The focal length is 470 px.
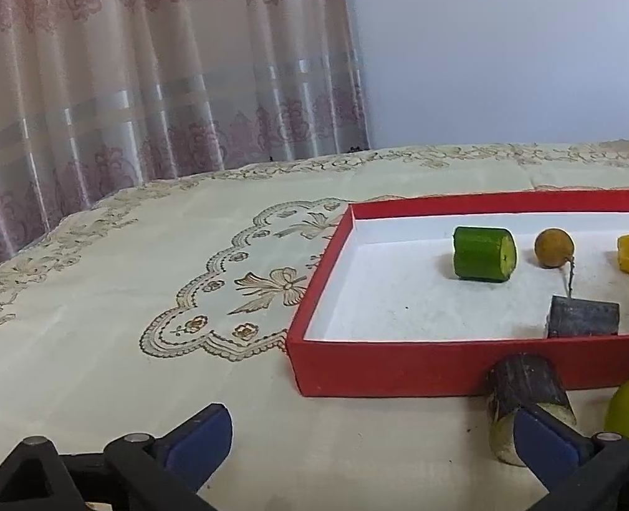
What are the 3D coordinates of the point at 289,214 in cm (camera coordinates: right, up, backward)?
(-2.6, 4.2, -48.5)

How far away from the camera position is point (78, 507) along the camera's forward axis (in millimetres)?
64

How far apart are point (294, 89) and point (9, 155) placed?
0.792m

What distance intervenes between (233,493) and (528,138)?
48.11 inches

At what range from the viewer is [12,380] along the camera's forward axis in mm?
279

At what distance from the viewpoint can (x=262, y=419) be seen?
21.0 cm

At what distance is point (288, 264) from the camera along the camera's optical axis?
0.369 metres

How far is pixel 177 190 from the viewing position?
2.217 feet

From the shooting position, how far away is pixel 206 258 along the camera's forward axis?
1.356 ft

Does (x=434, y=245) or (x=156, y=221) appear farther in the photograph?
(x=156, y=221)

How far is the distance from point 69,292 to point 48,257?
16.3cm

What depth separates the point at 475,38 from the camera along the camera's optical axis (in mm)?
1113

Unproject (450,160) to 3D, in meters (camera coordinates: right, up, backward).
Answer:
(0.174, 0.126, -0.582)

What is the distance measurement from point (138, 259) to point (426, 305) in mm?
304

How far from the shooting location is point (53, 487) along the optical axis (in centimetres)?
7.0

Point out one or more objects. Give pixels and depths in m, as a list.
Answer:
- red box [378, 369]: 0.199 m
- dark block [584, 317]: 0.178 m
- brown round fruit [554, 248]: 0.276 m

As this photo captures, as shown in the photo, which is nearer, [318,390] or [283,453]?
[283,453]

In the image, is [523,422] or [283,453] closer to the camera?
[523,422]
